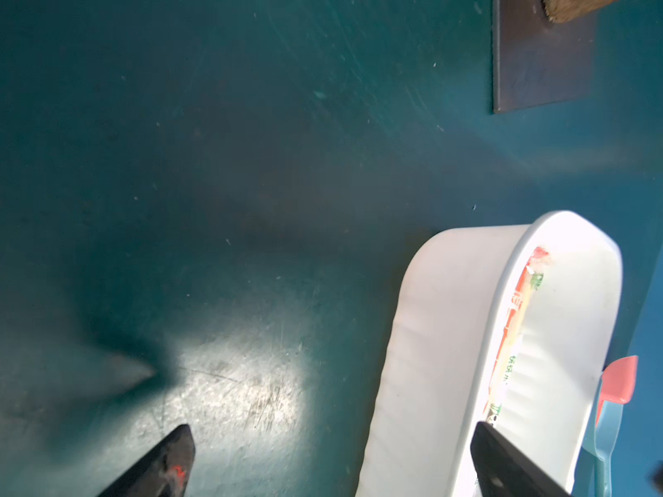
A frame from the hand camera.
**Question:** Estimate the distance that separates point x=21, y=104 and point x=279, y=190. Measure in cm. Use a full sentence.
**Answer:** A straight line from point x=21, y=104 to point x=279, y=190 would be 7.4 centimetres long.

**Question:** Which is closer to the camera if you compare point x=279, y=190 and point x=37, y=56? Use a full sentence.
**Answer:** In the comparison between point x=279, y=190 and point x=37, y=56, the closer to the camera is point x=37, y=56.

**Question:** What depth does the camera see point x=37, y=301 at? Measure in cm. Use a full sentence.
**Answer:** The image puts point x=37, y=301 at a depth of 8.3 centimetres.

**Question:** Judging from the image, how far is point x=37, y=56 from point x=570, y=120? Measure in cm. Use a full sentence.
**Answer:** Point x=37, y=56 and point x=570, y=120 sit about 32.7 centimetres from each other.

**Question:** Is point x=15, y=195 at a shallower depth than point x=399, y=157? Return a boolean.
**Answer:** true

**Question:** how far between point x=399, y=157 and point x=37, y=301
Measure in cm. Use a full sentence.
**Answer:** The segment joining point x=399, y=157 and point x=37, y=301 has a length of 15.0 centimetres.

